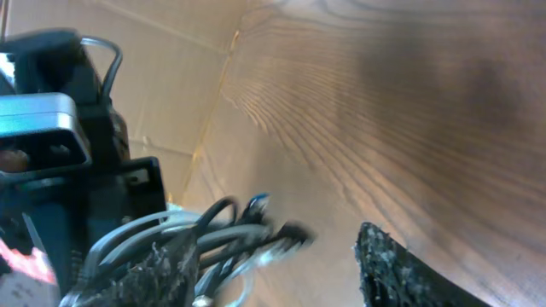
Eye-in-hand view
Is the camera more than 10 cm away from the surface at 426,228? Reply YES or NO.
YES
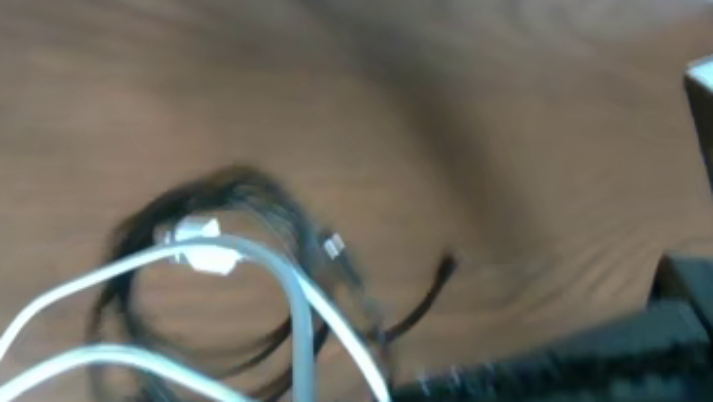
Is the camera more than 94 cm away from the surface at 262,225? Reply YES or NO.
NO
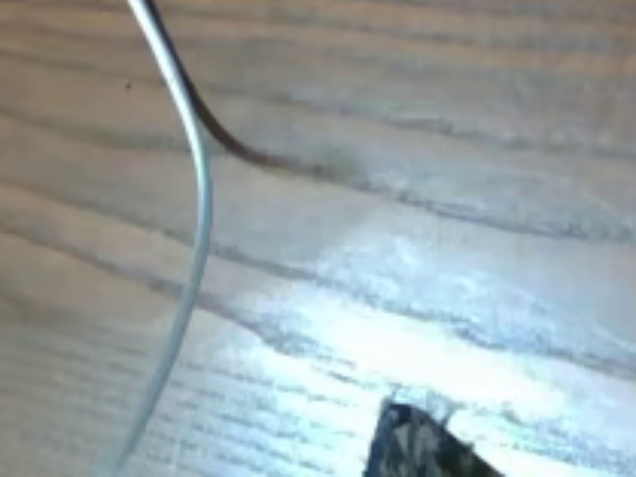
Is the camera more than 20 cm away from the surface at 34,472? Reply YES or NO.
YES
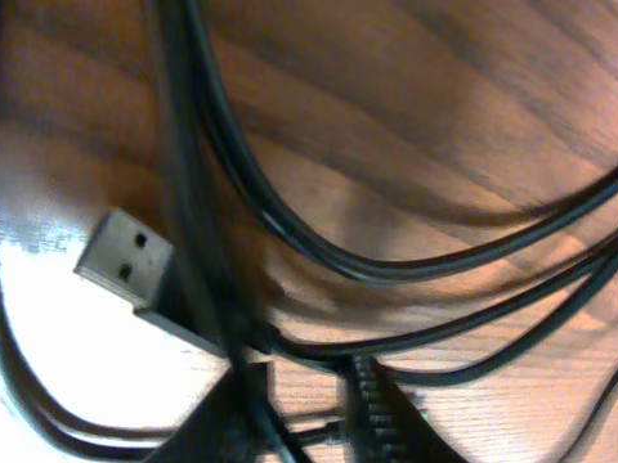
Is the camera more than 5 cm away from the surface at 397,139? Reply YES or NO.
YES
